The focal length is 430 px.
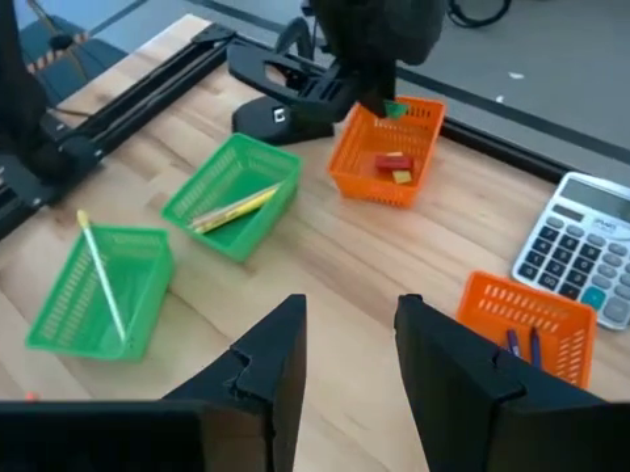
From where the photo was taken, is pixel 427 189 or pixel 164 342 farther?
pixel 427 189

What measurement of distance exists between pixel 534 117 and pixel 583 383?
1621 mm

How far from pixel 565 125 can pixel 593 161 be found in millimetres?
203

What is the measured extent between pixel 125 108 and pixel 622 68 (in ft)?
6.582

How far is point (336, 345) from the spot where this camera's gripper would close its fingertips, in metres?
0.354

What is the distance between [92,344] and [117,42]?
7.974 feet

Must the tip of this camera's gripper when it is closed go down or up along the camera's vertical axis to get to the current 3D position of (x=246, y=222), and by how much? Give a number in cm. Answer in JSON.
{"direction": "up", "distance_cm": 3.7}

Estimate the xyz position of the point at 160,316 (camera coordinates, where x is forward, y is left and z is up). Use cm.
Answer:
(49.3, 17.9, -9.4)

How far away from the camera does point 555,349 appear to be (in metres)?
0.415

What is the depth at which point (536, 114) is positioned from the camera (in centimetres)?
170.3

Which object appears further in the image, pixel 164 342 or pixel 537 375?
pixel 164 342

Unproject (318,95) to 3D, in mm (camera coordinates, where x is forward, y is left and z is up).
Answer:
(391, -3, 129)

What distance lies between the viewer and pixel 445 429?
0.076m

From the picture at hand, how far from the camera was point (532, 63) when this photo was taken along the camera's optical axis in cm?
187.4

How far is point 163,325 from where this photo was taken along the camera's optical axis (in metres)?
0.486

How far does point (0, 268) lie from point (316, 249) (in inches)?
16.68

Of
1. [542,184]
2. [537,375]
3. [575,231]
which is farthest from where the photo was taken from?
[542,184]

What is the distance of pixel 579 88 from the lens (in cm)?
175.3

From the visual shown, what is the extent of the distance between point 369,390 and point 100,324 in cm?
31.8

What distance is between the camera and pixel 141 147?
25.80 inches

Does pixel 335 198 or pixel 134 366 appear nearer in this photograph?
pixel 134 366

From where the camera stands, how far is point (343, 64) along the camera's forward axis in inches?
15.78

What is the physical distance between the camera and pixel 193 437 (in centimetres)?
3.5

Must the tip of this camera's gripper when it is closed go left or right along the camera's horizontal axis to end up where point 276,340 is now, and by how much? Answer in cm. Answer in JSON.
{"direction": "left", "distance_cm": 1.8}

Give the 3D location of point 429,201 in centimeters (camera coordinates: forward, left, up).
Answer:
(53.6, -14.4, 4.4)

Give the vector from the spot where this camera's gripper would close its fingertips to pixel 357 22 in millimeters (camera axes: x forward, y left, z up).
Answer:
(257, -26, 203)

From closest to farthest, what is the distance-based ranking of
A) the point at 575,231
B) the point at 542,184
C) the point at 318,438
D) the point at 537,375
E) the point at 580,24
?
1. the point at 537,375
2. the point at 318,438
3. the point at 575,231
4. the point at 542,184
5. the point at 580,24
